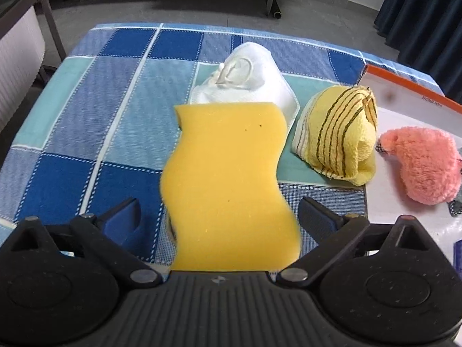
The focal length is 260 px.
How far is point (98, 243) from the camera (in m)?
0.072
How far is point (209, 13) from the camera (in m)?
1.101
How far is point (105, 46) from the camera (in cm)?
28.3
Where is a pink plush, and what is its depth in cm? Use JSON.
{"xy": [426, 165], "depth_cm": 15.1}
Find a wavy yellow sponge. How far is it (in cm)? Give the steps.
Position in the image: (228, 182)
Edge pixels: (160, 194), (277, 182)
Size in pixels = √((277 - 160)² + (194 - 182)²) = 118 px
True size ≈ 6.3 cm
Depth = focal length · true size / size in pixels = 260 · 6.3 / 118 = 13.9 cm
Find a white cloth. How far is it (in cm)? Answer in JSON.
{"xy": [248, 82], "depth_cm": 19.3}
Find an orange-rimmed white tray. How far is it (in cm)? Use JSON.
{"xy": [426, 97], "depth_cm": 22.5}
